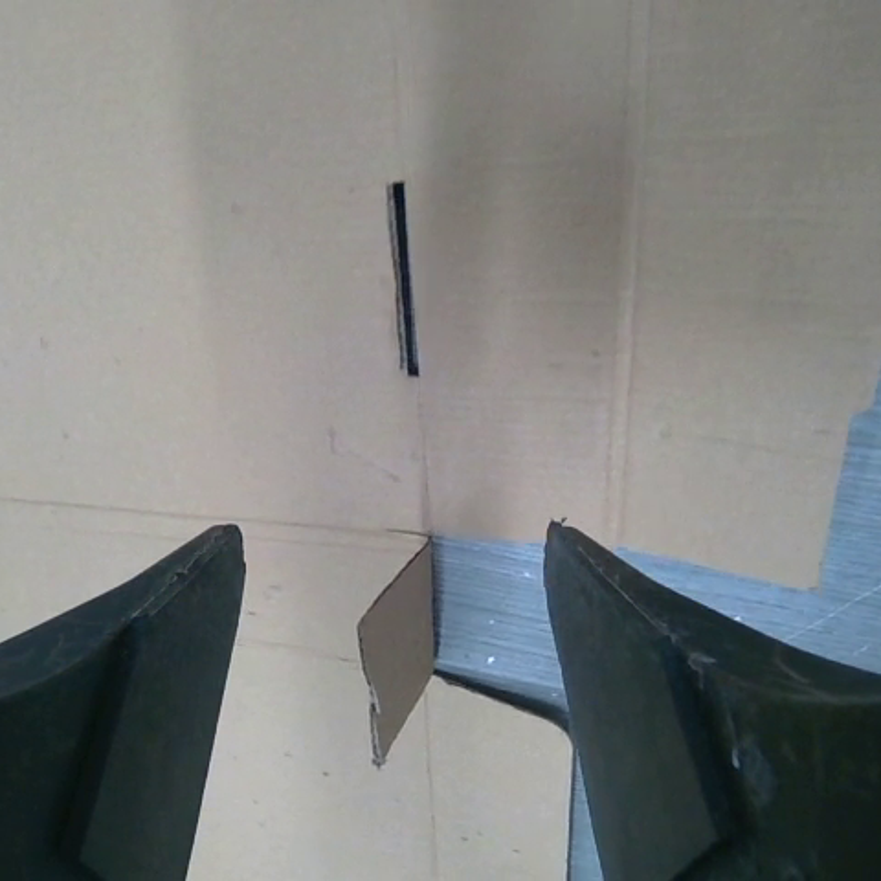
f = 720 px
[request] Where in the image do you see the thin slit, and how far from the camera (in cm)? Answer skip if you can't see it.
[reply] column 402, row 276, 22.5 centimetres
